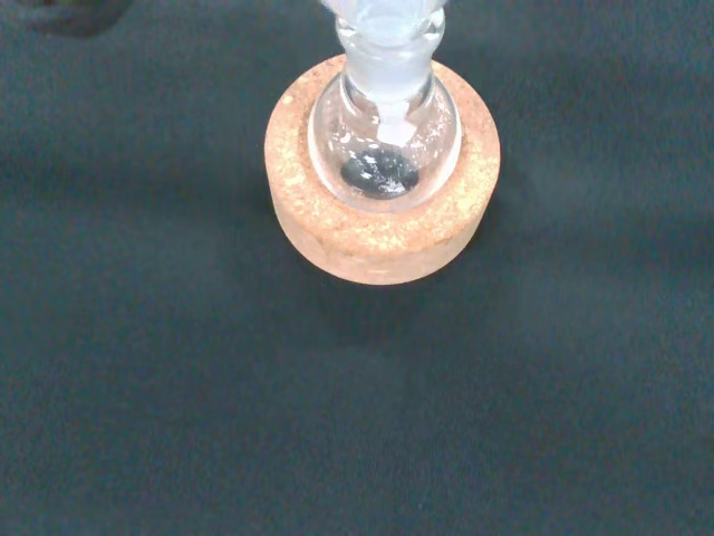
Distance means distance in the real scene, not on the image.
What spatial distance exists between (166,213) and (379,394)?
0.10 meters

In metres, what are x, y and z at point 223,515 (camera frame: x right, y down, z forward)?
(-0.041, 0.074, 0.206)

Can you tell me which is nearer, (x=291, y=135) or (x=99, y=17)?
(x=291, y=135)

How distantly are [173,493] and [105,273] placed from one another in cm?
7.7

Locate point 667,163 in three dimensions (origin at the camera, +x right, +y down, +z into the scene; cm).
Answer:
(11.5, -4.0, 25.8)

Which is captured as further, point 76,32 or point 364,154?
point 76,32

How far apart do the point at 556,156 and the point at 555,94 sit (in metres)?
0.03

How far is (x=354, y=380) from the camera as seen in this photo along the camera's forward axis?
0.731ft

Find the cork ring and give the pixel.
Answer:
(380,228)

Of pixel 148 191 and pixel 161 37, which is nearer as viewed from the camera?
pixel 148 191

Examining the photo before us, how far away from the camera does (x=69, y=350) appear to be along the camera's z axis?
22.2 centimetres

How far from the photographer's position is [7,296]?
0.23m

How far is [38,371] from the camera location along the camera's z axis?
0.22 m

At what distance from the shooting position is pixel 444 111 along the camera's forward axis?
21.1cm

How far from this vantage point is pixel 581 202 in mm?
250

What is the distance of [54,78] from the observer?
0.26 metres

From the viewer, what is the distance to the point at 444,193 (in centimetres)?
21.6

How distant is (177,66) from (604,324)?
0.605 ft
